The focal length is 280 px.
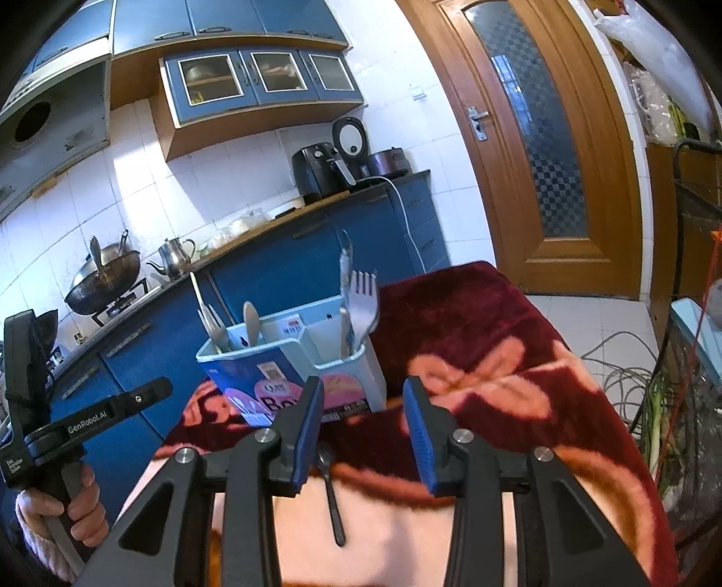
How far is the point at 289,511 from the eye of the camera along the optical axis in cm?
18.8

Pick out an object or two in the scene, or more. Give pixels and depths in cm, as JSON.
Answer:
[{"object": "dark spoon", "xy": [330, 488], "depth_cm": 20.0}, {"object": "fork", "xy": [363, 303], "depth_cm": 25.2}, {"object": "flowered red blanket", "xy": [497, 361], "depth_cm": 28.1}, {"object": "pale spoon", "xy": [251, 323], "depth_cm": 28.5}, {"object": "pale blue divided utensil box", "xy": [289, 361], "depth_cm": 23.8}]

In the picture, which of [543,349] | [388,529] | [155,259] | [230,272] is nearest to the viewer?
[388,529]

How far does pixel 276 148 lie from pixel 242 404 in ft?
4.690

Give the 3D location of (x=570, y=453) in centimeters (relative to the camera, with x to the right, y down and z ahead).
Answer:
(15.6, 10.4, 14.3)

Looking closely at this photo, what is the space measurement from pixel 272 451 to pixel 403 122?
1642mm

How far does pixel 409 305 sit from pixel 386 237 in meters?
0.778

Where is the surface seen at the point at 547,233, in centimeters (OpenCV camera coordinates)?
(92.7, -40.2, 111.8)

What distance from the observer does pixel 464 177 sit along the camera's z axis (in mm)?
1257

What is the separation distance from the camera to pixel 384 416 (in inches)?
10.28

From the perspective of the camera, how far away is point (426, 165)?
4.409 feet

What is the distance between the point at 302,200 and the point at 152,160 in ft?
2.489

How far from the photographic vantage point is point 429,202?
1414mm

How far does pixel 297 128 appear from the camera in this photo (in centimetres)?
132.1

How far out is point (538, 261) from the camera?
3.949 feet

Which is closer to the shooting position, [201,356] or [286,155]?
[201,356]

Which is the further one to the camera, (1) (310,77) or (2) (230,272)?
(1) (310,77)

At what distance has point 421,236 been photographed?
53.50 inches
